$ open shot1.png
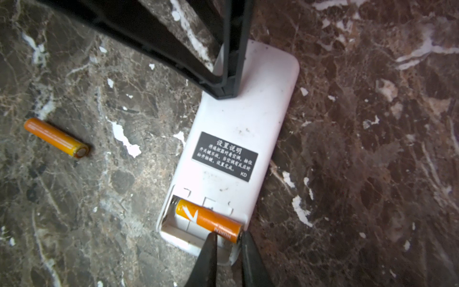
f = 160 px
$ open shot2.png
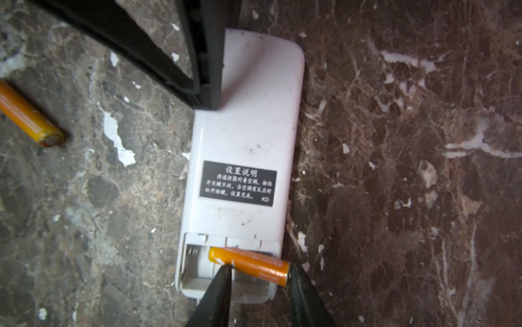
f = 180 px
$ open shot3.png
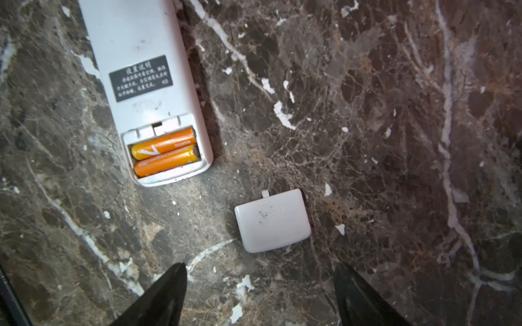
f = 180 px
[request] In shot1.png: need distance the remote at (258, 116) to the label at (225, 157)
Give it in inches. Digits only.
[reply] 1.2
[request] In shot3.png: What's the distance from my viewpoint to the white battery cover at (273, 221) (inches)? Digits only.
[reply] 5.0
